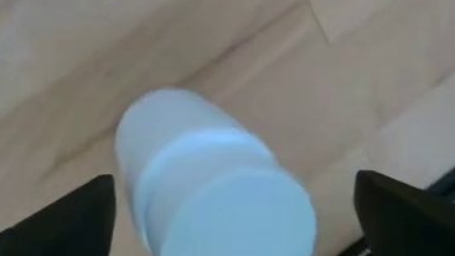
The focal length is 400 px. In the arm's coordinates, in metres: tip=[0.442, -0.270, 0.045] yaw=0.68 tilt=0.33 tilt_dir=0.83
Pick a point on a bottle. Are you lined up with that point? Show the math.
Bottle: pixel (211, 203)
Where the gripper would land: (232, 184)
Offset right in the image ≈ -0.015 m
Offset up in the image ≈ 0.011 m, after correcting for the viewing angle (in raw pixels, the point is below the landing spot)
Image right, in the arm's axes = (cos(yaw), sin(yaw)) = (cos(0.68), sin(0.68)) = (0.778, 0.629)
Image up, in the arm's axes = (-sin(yaw), cos(yaw)) = (-0.629, 0.778)
Move = offset right × image right + offset up × image up = -0.015 × (0.778, 0.629) + 0.011 × (-0.629, 0.778) = (-0.019, -0.001) m
Target = tip + move = (0.442, -0.270) + (-0.019, -0.001) = (0.423, -0.271) m
Distance to move = √((-0.019)² + (-0.001)²) = 0.019 m
Lined up (within 0.02 m)? 0.019 < 0.02, so yes
